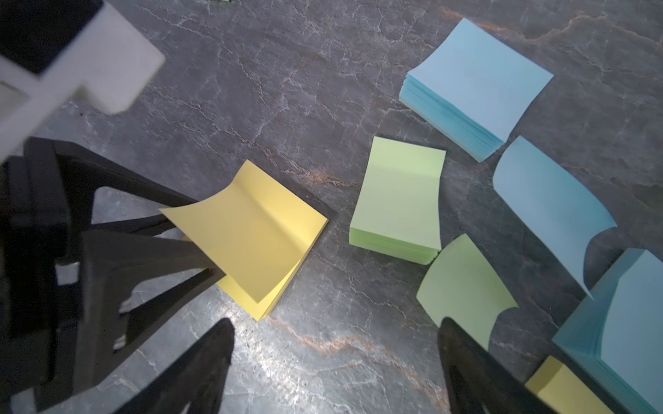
### Does the thin green page at column 463, row 292 lie closer than 60 mm to the tips of the claw?
nope

### How far off are the gripper fingertips from the blue page at column 563, row 213 (mm)? Just the number.
169

